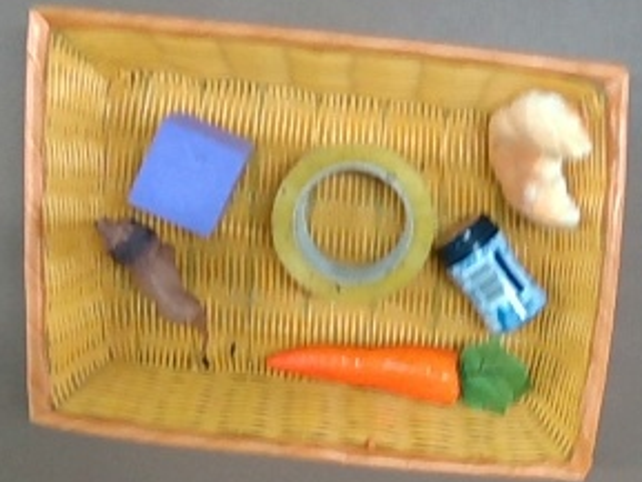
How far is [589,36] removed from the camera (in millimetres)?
601

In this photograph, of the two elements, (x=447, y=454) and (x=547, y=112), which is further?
(x=447, y=454)

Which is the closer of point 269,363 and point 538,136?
point 538,136

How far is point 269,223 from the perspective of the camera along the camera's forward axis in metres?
0.633

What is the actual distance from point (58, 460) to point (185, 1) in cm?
35.9

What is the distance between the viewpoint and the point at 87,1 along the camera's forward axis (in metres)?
0.624

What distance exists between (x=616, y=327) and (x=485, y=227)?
0.443ft

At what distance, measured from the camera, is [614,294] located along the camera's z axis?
57.0 centimetres

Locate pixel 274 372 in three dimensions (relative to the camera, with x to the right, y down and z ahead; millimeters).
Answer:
(-34, 98, 646)

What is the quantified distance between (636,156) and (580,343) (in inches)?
5.60

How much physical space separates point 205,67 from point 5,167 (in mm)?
170

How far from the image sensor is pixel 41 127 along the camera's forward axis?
22.59 inches

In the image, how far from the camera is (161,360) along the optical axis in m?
0.654

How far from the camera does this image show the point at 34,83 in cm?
56.9

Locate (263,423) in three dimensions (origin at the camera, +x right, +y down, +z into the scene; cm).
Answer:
(-4.0, 12.8, 60.7)

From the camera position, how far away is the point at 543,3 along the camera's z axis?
1.970 ft

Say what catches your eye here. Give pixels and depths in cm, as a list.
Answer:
- tray (329, 47): 55.2 cm
